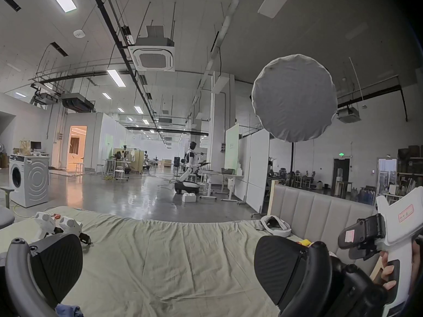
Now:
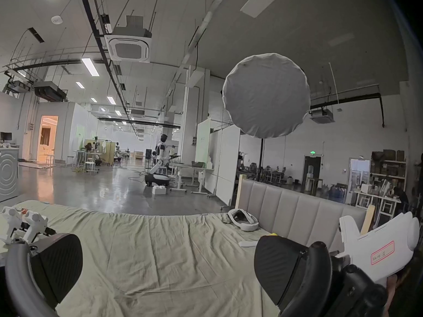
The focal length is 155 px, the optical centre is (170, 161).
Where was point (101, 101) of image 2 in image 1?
[129, 111]
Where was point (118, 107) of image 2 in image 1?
[145, 116]
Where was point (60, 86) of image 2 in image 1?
[88, 97]
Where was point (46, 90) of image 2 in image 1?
[74, 101]
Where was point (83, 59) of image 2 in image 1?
[109, 70]
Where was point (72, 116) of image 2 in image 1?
[100, 126]
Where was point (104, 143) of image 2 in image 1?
[133, 151]
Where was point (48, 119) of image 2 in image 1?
[77, 129]
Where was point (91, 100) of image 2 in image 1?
[118, 110]
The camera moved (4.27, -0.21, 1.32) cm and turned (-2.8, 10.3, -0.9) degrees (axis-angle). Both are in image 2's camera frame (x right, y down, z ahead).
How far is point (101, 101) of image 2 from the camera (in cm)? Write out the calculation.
Same point in image 1: (129, 111)
Lens distortion: too large to triangulate
Depth by eye ≈ 751.8 cm
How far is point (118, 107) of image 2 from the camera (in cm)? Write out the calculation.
Same point in image 1: (145, 116)
Lens distortion: too large to triangulate
Depth by eye ≈ 763.2 cm
